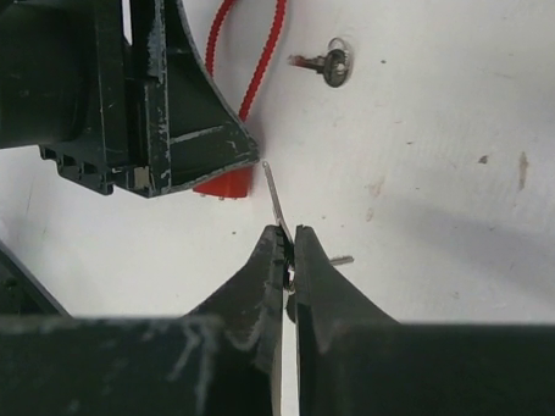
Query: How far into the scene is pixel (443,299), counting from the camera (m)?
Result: about 0.21 metres
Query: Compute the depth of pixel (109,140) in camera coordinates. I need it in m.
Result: about 0.19 metres
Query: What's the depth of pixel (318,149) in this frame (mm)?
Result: about 253 millimetres
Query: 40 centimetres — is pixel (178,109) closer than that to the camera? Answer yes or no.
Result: yes
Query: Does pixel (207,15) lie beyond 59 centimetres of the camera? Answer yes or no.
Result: no
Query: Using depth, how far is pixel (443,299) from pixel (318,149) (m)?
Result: about 0.10 metres
